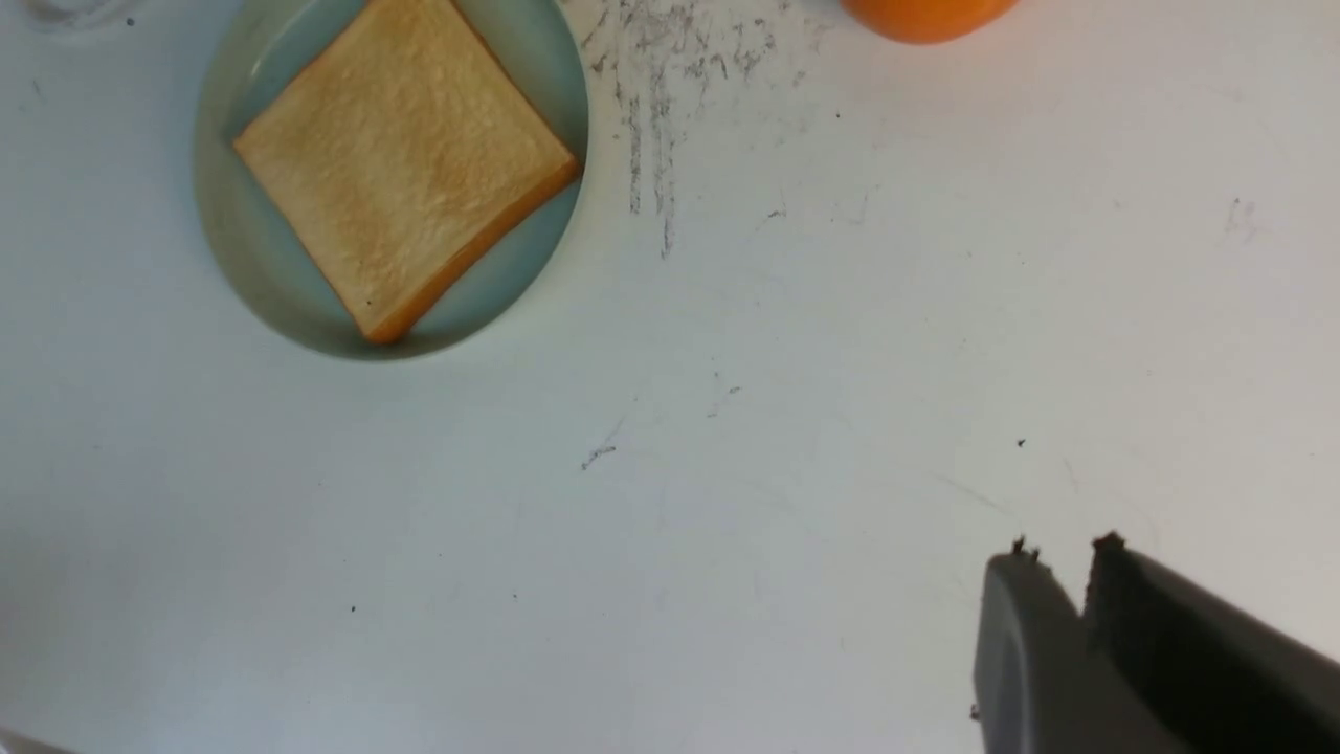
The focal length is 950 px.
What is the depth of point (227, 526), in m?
0.435
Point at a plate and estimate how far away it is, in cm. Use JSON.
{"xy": [281, 32], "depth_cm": 43.8}
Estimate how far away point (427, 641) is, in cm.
40.7
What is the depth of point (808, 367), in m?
0.371
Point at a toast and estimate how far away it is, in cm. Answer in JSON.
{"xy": [402, 153], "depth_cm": 39.3}
